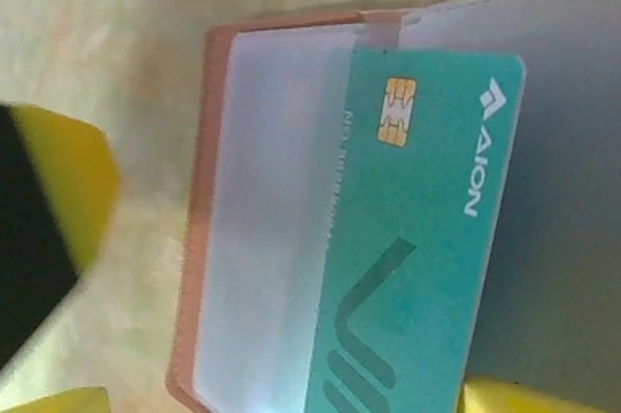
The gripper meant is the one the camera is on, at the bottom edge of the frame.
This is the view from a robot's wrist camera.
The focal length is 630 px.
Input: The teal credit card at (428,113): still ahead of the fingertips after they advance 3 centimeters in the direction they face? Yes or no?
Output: no
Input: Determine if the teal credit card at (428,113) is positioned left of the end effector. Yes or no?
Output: no
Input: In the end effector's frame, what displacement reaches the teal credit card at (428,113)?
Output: 2.2 centimeters right; 4.1 centimeters up; 1.8 centimeters forward
